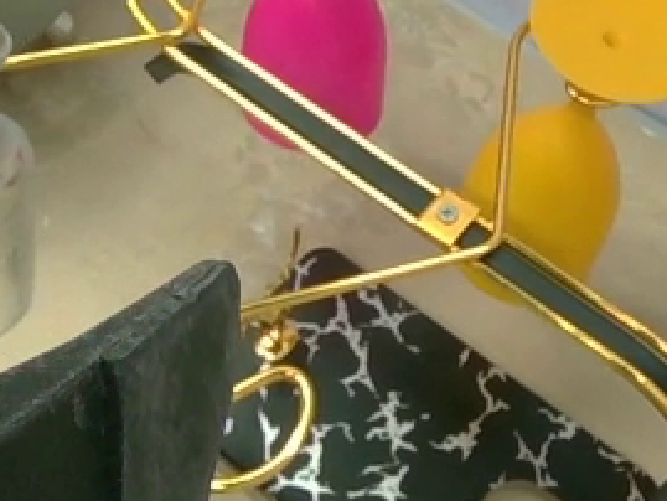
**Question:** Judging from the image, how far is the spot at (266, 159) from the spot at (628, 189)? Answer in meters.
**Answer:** 0.257 metres

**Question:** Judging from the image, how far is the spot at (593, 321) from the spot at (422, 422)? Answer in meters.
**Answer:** 0.271 metres

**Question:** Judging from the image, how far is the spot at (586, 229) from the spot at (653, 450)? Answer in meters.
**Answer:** 0.199 metres

